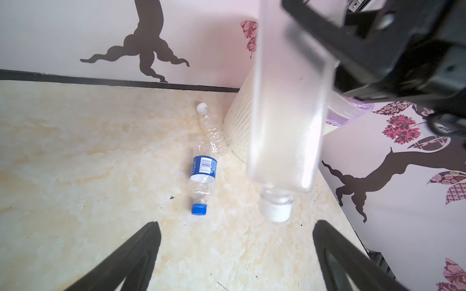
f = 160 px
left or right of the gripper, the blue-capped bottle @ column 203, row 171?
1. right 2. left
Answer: 2
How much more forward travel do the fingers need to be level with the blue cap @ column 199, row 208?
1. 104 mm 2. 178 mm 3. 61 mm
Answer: 2
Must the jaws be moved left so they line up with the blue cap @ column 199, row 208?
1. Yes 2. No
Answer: 1
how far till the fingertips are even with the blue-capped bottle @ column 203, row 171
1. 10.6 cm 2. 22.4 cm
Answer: 2
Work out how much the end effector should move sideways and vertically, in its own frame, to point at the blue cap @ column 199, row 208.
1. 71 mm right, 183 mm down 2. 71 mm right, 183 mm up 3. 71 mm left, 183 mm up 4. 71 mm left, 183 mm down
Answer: 4
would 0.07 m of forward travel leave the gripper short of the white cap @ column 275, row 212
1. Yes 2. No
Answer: 2
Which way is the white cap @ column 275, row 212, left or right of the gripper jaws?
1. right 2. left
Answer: 1
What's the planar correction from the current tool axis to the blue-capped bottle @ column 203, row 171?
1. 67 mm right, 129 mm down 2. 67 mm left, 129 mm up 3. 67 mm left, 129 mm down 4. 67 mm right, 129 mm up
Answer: 3
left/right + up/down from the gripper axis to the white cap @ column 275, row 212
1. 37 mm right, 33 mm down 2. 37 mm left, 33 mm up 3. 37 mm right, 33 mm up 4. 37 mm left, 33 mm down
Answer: 1
